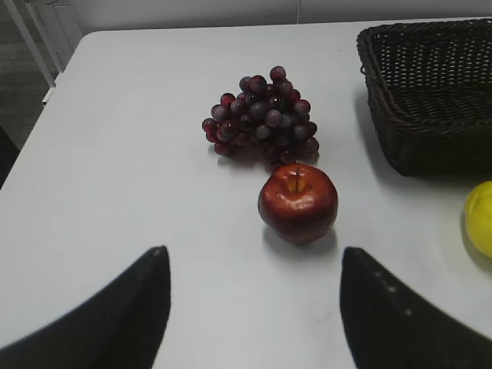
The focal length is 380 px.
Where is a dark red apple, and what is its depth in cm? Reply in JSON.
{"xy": [297, 203], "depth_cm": 33.7}
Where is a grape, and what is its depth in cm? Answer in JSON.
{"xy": [263, 118], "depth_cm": 43.4}
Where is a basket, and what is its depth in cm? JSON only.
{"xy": [430, 101], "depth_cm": 50.7}
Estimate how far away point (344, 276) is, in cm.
11.4
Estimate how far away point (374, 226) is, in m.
0.403
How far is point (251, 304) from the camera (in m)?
0.350
